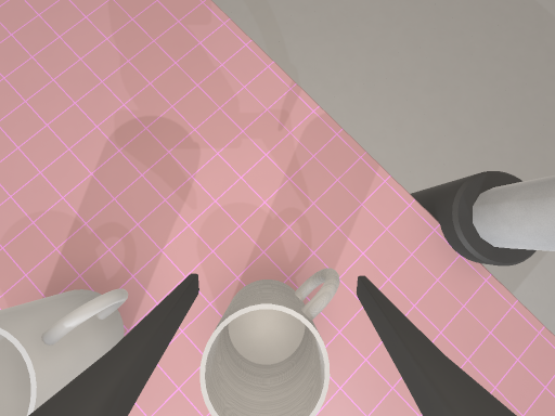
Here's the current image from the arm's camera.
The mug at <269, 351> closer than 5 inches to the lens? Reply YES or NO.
NO.
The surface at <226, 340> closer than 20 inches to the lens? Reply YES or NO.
YES.
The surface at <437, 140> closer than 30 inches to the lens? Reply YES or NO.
NO.
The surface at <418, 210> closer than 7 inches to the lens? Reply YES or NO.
NO.
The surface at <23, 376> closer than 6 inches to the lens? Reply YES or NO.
NO.
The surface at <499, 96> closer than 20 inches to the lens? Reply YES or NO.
NO.
